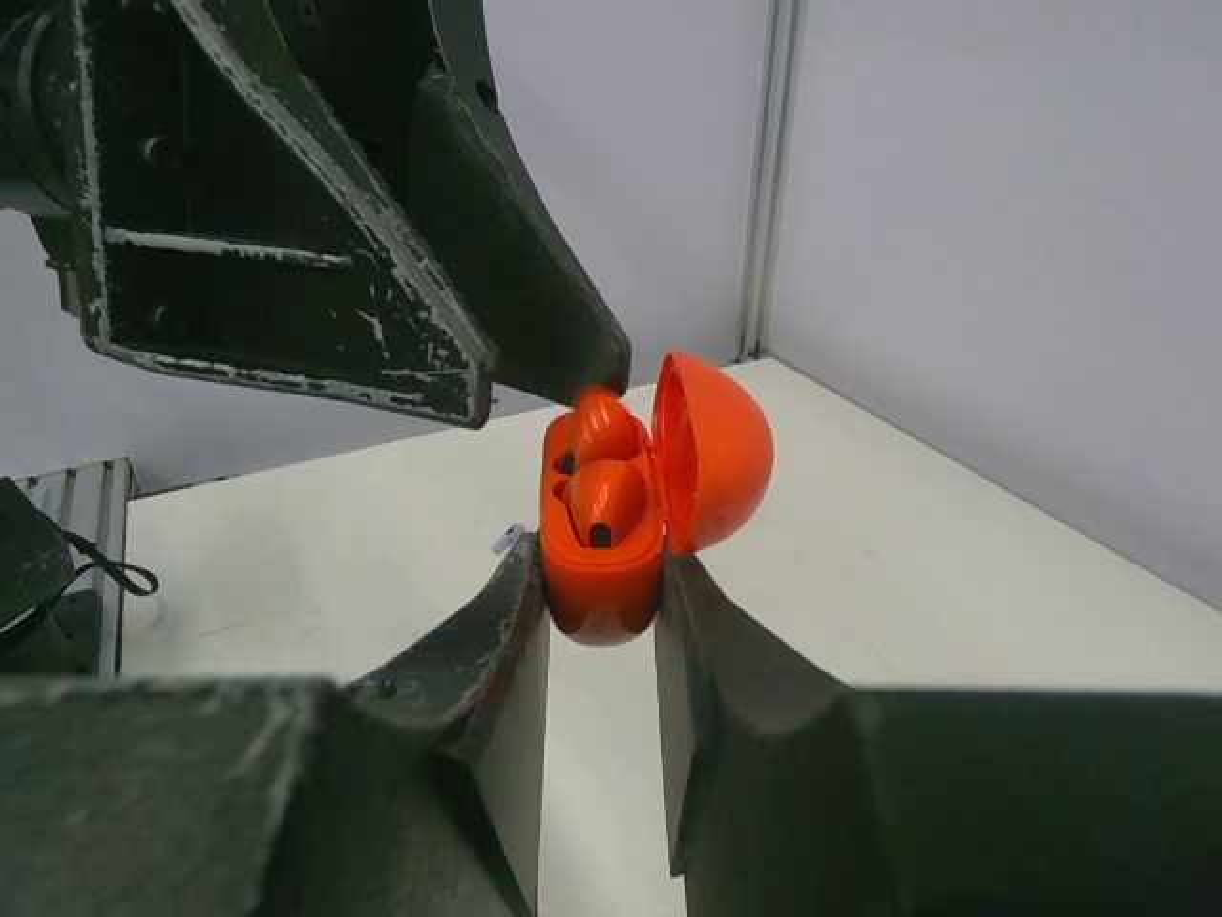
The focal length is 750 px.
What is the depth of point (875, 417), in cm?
79.0
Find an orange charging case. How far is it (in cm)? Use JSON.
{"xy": [707, 459], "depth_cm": 11.4}
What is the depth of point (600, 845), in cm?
37.8
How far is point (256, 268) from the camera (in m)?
0.135
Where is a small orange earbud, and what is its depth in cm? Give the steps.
Pixel: (604, 497)
Endpoints: (571, 517), (646, 488)
Size in the image = √((646 - 571)² + (517 - 488)²) = 80 px
True size ≈ 1.3 cm
Depth = focal length · true size / size in the image = 750 · 1.3 / 80 = 12.2 cm
